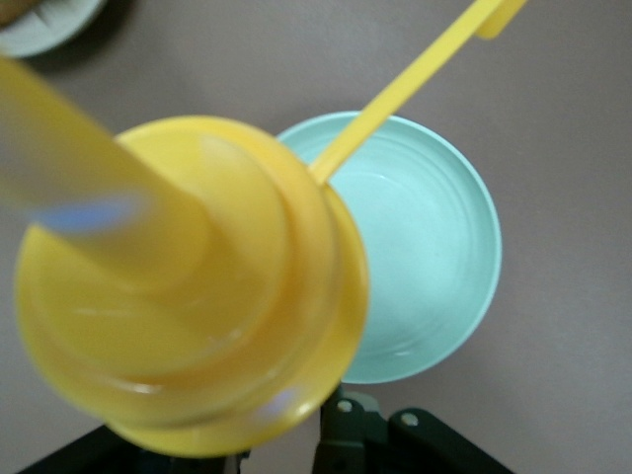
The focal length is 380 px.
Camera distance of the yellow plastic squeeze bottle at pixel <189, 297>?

Maybe 6.5cm.

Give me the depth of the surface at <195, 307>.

6.5cm.

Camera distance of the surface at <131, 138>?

It's about 8.4cm away.

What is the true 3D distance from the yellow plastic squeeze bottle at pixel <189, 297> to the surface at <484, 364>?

Just about 29.9cm.

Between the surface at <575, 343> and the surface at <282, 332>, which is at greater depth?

My answer is the surface at <575, 343>.

